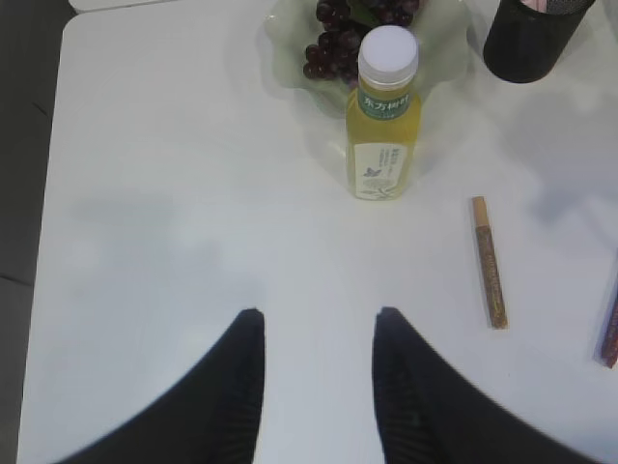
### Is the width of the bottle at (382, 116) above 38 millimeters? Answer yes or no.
Yes.

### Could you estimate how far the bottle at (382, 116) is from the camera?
It's roughly 0.362 meters from the lens.

